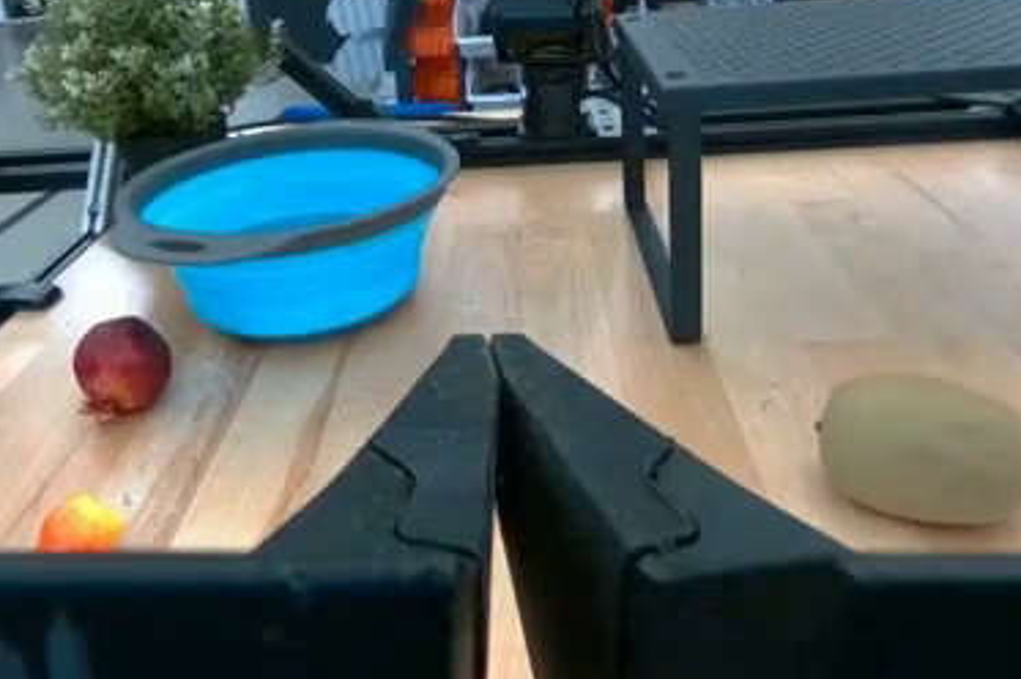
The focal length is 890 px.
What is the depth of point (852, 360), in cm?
42.6
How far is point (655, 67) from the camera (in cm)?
44.1
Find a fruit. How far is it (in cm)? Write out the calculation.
Pixel: (932, 455)
Edges: (914, 518), (947, 385)
Size in the image = sqrt((947 - 914)^2 + (518 - 385)^2) = 137 px
Physical size: about 4.9 cm
Distance from the camera = focal length * physical size / size in the image = 890 * 4.9 / 137 = 31.8 cm
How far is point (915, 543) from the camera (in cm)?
31.1
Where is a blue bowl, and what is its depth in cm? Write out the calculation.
Pixel: (335, 231)
Edges: (132, 257), (430, 214)
Size in the image = sqrt((430 - 132)^2 + (257 - 214)^2) = 301 px
Physical size: about 15.3 cm
Distance from the camera = focal length * physical size / size in the image = 890 * 15.3 / 301 = 45.2 cm
